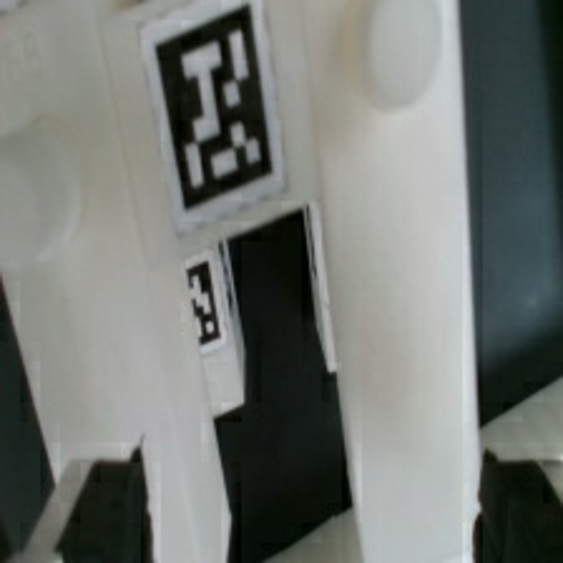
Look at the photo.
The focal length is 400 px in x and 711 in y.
Checking: how far is the surface at (x=436, y=255) from my camera right now? No need to be exact.

4 inches

please estimate depth for the large tag at (x=214, y=101)
No need to be exact.

3 inches

Estimate the depth separation of the surface at (x=287, y=451) relative to the surface at (x=431, y=300). No need to be exact.

5 inches

